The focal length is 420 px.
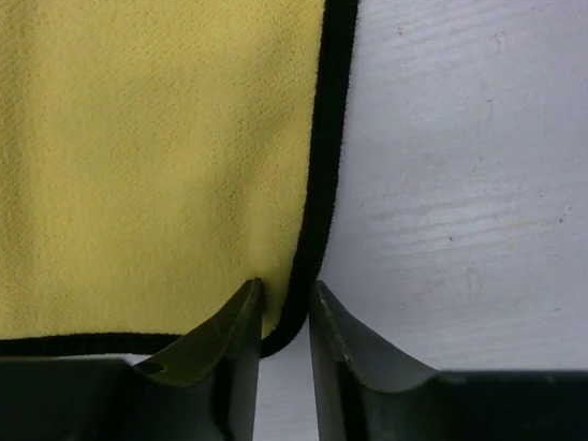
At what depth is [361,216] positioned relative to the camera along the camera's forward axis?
0.472 ft

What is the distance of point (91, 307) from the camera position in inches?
6.18

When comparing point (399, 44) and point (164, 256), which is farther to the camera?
point (164, 256)

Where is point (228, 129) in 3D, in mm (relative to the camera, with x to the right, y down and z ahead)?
(-21, -29, 135)

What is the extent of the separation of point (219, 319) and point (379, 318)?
73mm

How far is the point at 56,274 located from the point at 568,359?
0.635 feet

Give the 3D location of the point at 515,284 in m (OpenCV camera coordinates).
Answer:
(0.078, 0.023, 0.148)

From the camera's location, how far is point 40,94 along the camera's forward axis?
0.442 feet

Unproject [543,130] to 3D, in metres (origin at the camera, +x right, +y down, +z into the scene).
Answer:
(0.078, -0.028, 0.133)

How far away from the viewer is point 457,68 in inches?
5.07

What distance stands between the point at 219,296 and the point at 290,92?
7.5 cm

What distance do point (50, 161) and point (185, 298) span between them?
0.066 metres

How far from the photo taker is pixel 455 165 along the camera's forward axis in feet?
0.450

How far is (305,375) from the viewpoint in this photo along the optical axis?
0.538 feet

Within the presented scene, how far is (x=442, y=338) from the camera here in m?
0.156

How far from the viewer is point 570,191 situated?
138 mm

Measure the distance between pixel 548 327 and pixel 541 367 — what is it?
1.7 centimetres

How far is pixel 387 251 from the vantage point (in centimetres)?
14.7

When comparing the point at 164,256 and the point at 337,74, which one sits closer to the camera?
the point at 337,74

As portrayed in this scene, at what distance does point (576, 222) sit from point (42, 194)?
0.182 meters
